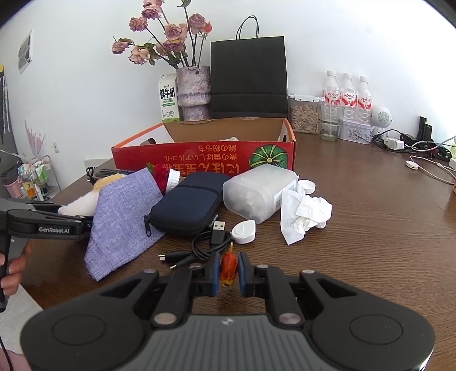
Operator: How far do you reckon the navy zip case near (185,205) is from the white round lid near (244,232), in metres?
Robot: About 0.07 metres apart.
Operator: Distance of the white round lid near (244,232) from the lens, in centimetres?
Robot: It's about 22 centimetres away.
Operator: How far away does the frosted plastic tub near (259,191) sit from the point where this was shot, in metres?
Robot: Close to 0.24 metres.
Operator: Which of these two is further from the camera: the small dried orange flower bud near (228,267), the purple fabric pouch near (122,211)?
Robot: I think the purple fabric pouch.
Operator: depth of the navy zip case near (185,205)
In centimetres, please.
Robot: It's roughly 24 centimetres from the lens.
